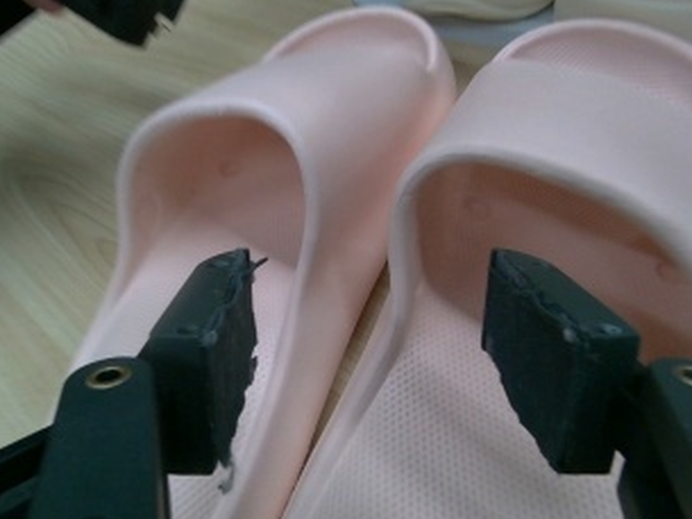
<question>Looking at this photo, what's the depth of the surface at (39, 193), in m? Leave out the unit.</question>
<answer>0.273</answer>
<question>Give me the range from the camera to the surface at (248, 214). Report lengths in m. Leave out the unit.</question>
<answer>0.217</answer>
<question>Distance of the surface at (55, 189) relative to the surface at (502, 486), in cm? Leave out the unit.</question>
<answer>26.7</answer>
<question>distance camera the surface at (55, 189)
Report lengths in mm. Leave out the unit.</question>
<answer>272</answer>
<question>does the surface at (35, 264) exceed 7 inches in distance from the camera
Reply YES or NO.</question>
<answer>YES</answer>
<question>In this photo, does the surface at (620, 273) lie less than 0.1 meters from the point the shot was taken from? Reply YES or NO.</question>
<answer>NO</answer>
